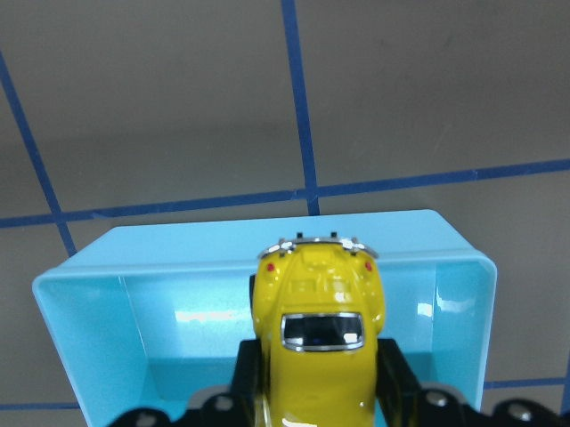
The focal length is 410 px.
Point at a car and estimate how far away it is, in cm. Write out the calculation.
Pixel: (315, 288)
Opposite edges: (254, 330), (380, 330)
Size in pixels = 380 - 254 = 126 px
Actual size ~ 4.4 cm
Distance from the camera = focal length * actual size / size in pixels = 410 * 4.4 / 126 = 14.3 cm
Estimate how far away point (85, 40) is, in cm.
32.6
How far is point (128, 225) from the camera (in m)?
0.390
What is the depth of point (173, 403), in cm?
46.7
